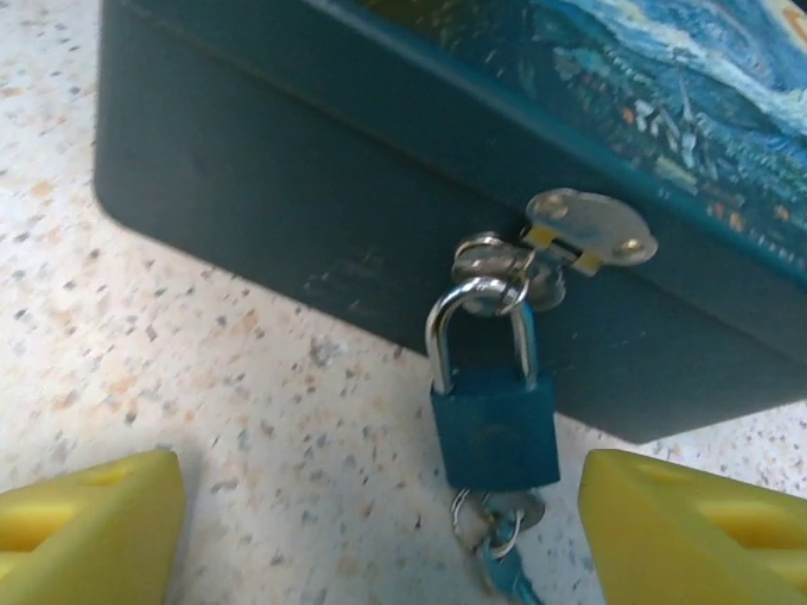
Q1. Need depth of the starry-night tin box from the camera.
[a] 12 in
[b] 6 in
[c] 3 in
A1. [c]

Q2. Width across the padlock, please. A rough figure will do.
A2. 1 in.

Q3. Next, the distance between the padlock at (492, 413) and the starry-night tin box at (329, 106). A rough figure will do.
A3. 3 in.

